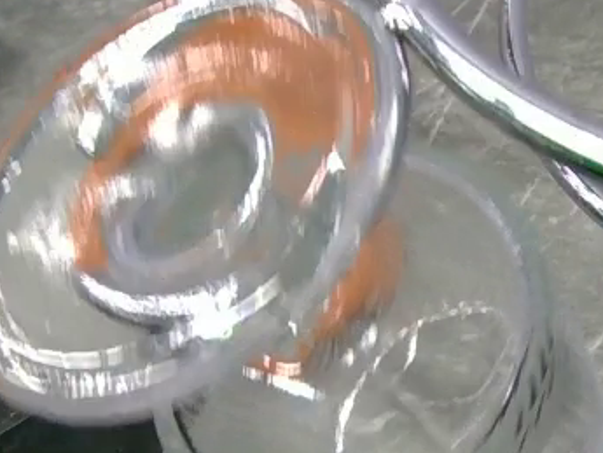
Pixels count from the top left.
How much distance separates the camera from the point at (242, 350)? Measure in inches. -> about 3.1 inches
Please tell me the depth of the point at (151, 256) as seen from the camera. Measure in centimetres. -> about 8.9 centimetres
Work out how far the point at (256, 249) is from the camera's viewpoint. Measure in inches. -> about 3.2 inches
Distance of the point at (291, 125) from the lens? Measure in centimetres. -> about 8.5 centimetres
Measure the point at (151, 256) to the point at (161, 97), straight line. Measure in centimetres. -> about 2.0 centimetres
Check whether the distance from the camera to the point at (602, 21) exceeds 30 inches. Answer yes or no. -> no
